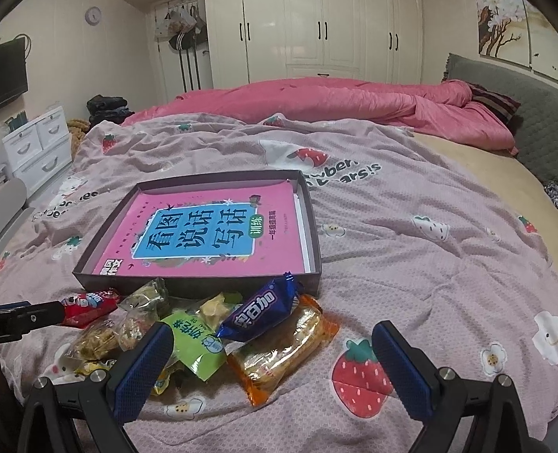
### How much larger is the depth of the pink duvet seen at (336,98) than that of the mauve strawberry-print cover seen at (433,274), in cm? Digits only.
51.1

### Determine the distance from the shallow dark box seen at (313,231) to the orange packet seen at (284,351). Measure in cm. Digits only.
14.2

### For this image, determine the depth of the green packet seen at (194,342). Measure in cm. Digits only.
17.0

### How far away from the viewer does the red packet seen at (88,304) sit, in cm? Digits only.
18.3

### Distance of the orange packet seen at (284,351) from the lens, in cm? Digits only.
16.4

